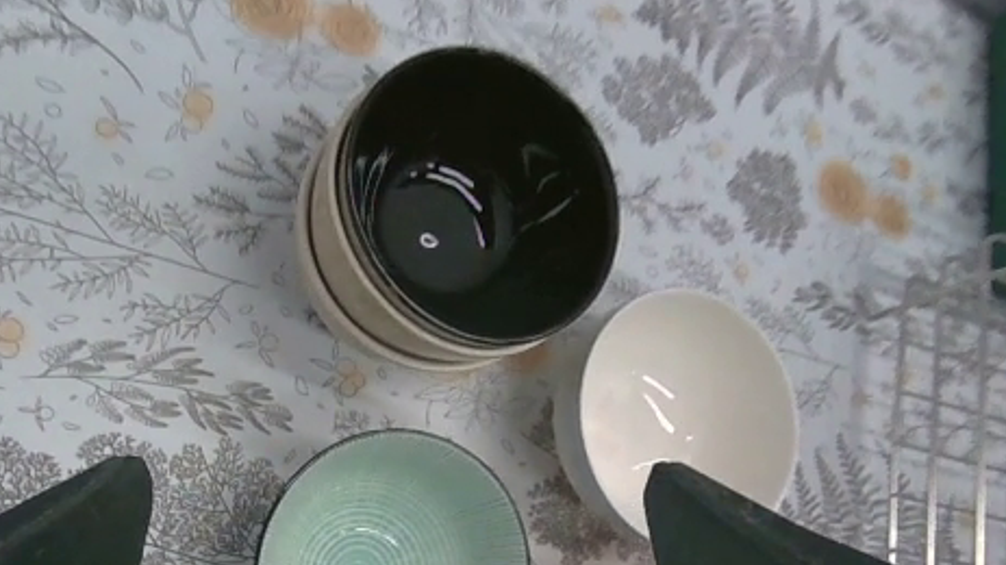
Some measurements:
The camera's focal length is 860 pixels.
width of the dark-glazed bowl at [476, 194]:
11.1 cm
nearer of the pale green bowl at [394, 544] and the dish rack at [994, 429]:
the pale green bowl
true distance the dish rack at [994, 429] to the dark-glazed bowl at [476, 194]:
40.4 cm
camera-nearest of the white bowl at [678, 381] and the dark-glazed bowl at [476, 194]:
the dark-glazed bowl
